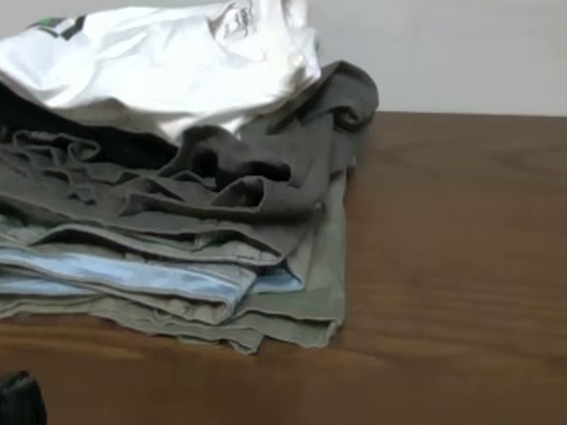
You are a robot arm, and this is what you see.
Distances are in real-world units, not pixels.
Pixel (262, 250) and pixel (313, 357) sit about 66 millimetres from each other.
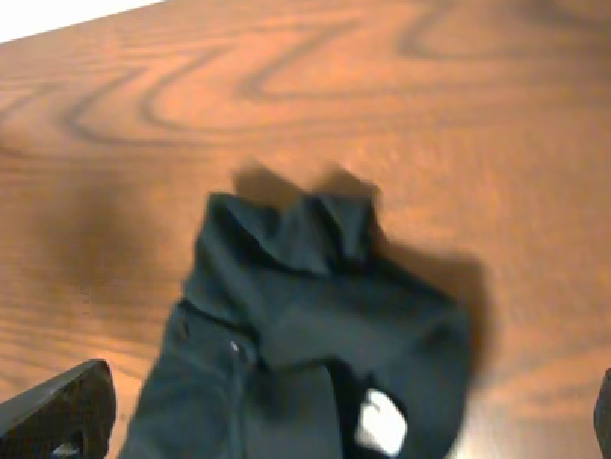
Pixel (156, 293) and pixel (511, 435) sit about 290 millimetres from each other.
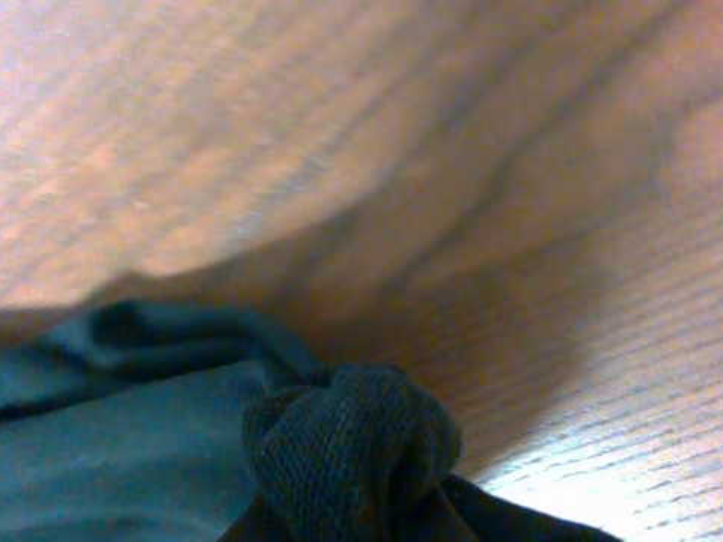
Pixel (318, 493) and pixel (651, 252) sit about 106 millimetres from each other.
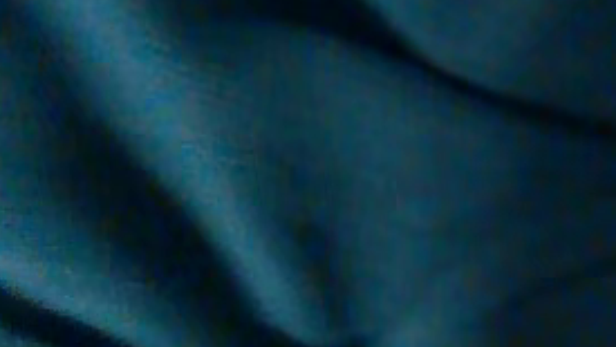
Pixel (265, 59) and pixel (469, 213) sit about 51 millimetres from each other.
